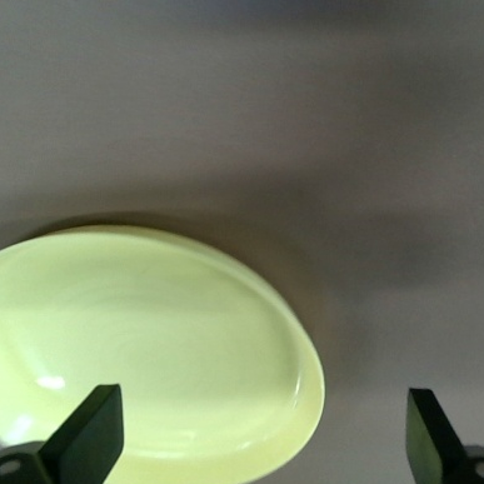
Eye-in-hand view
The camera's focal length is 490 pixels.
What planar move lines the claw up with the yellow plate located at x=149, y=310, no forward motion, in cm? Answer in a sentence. Before approaching the yellow plate, the arm must first move 6.1 cm to the left and 0.9 cm up.
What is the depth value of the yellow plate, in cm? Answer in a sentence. The yellow plate appears at a camera distance of 23.2 cm.
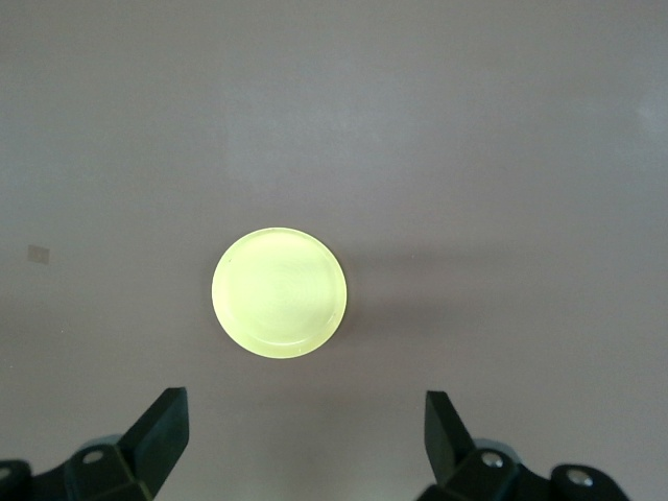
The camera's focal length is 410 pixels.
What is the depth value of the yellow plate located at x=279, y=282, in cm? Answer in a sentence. The yellow plate appears at a camera distance of 56.7 cm.
